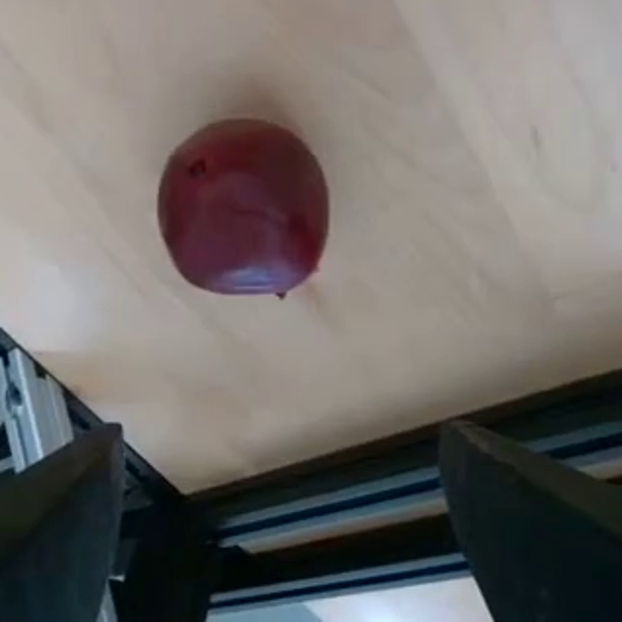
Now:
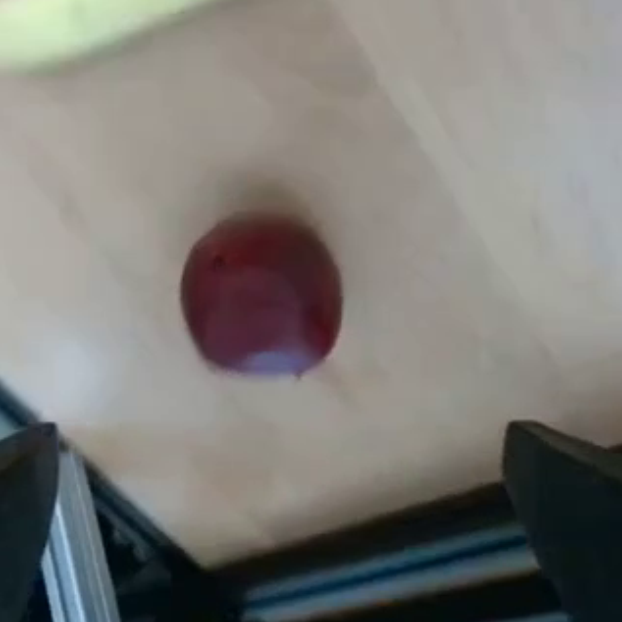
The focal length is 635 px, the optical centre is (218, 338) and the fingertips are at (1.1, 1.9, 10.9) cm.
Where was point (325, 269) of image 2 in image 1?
[311, 180]
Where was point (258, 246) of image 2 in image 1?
[240, 153]
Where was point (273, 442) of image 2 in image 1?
[255, 368]
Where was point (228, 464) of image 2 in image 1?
[209, 391]
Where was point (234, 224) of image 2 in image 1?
[216, 129]
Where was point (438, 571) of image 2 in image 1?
[415, 500]
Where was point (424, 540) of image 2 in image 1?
[404, 470]
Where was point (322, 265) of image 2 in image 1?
[308, 176]
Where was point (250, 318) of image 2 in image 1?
[229, 232]
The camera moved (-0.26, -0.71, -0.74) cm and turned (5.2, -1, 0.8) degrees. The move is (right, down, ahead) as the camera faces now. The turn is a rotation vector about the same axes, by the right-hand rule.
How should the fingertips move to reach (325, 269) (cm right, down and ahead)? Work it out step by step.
In image 1: (311, 180)
Lens distortion: small
Without the rotation = (311, 180) rotated by (-5.2, 1, -0.8) degrees = (319, 238)
Parallax in y = 238 - 269 = -31 px
Pixels from centre = 238 - 338 = -100 px
Depth = (focal length * move down - pixels from centre * move ahead) / parallax = (635 * (-0.71) - (-100) * (-0.74)) / (-31) = (-450.85 - 74) / (-31) = -524.85 / (-31) = 16.9 cm
Right of the camera = (x - centre x) * depth / focal length = (325 - 218) * 16.9 / 635 = 2.8 cm
Down from the camera = (y - centre y) * depth / focal length = (269 - 338) * 16.9 / 635 = -1.8 cm
Offset = (right, down, depth) - fingertips = (2.8, -1.8, 16.9) - (1.1, 1.9, 10.9) = (1.7, -3.7, 6.0) cm
Between the fingers? no
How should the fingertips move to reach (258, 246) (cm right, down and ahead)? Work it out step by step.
In image 1: (240, 153)
Lens distortion: small
Without the rotation = (240, 153) rotated by (-5.2, 1, -0.8) degrees = (248, 214)
Parallax in y = 214 - 246 = -32 px
Pixels from centre = 214 - 338 = -124 px
Depth = (focal length * move down - pixels from centre * move ahead) / parallax = (635 * (-0.71) - (-124) * (-0.74)) / (-32) = (-450.85 - 91.76) / (-32) = -542.61 / (-32) = 17.0 cm
Right of the camera = (x - centre x) * depth / focal length = (258 - 218) * 17.0 / 635 = 1.1 cm
Down from the camera = (y - centre y) * depth / focal length = (246 - 338) * 17.0 / 635 = -2.5 cm
Offset = (right, down, depth) - fingertips = (1.1, -2.5, 17.0) - (1.1, 1.9, 10.9) = (0.0, -4.4, 6.1) cm
Between the fingers? no
